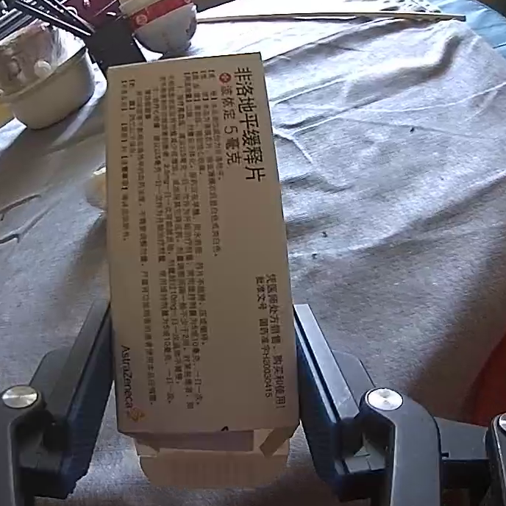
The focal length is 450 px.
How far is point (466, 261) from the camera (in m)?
0.22
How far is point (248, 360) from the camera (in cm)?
10.0
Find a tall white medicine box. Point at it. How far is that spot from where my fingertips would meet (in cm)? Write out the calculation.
Where the fingertips would meet: pixel (200, 317), depth ≈ 12.9 cm
Tall white medicine box: pixel (198, 241), depth ≈ 11.1 cm
Forward = object depth - fingertip depth = 11.1 - 12.9 = -1.8 cm
Right of the fingertips ≈ -0.1 cm
Down from the fingertips ≈ -2.4 cm
Distance = sqrt(forward^2 + right^2 + down^2) = sqrt((-1.8)^2 + (-0.1)^2 + (-2.4)^2) = 3.0 cm
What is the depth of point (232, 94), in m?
0.12
